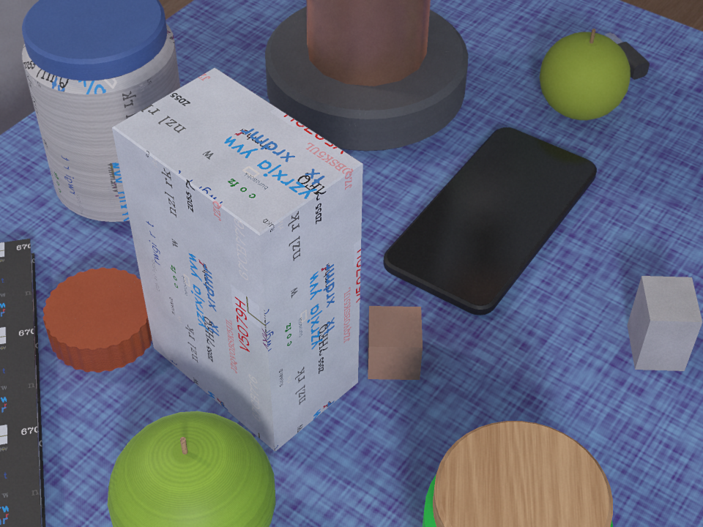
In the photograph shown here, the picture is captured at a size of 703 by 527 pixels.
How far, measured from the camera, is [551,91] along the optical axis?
0.758 metres

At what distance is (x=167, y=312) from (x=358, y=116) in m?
0.209

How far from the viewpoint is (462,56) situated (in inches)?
30.41

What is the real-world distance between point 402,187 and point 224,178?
0.832 ft

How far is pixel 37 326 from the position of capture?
65.2cm

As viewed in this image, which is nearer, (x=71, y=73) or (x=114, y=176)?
(x=71, y=73)

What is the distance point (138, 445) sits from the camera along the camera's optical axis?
1.700ft

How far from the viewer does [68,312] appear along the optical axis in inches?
24.88

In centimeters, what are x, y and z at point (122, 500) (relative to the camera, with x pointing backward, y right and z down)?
(-50.8, -10.3, 10.7)

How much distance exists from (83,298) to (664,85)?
1.439 feet

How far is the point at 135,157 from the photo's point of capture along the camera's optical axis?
521 mm

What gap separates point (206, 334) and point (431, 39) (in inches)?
12.36

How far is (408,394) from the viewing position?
2.038ft

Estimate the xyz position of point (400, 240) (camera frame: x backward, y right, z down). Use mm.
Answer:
(-690, 30, -14)

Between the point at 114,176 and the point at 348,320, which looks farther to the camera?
the point at 114,176

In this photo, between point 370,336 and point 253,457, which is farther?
point 370,336

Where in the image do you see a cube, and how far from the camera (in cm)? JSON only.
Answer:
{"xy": [395, 342], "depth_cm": 60.9}

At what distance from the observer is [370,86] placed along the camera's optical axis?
2.458 feet

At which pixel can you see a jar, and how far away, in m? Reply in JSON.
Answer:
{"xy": [94, 89], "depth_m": 0.628}
